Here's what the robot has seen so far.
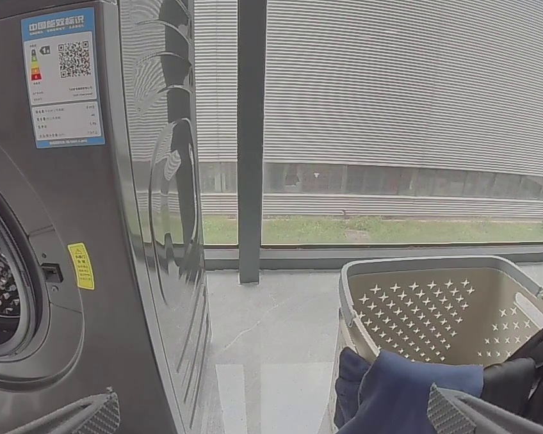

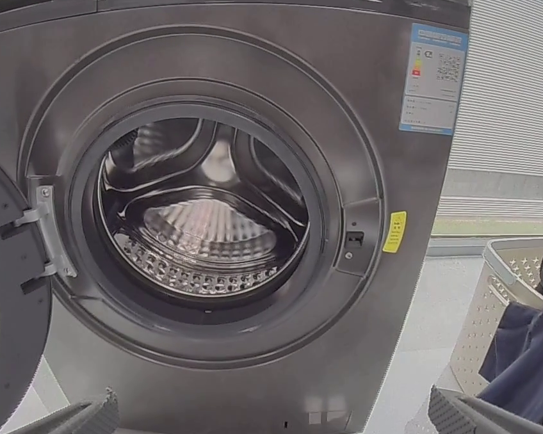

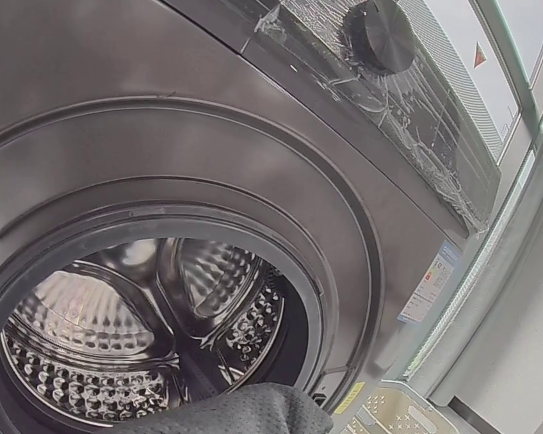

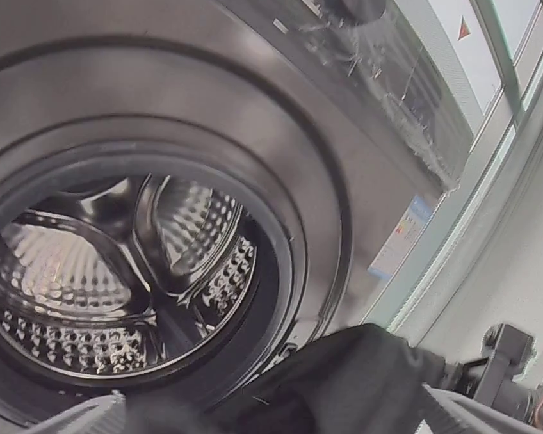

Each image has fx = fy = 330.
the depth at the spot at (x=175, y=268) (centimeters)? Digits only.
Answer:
62.9
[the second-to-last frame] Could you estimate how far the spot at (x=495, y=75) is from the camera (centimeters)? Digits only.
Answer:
154.3
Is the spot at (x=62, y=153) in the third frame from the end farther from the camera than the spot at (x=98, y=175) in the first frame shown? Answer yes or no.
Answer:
Yes.
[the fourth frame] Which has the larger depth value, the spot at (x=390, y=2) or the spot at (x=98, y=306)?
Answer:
spot at (x=98, y=306)
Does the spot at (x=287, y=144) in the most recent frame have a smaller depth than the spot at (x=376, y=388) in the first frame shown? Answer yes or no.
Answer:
Yes.
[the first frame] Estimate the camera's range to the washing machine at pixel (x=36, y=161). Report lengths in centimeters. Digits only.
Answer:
25.9
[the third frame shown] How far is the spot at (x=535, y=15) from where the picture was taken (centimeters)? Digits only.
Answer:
155.6
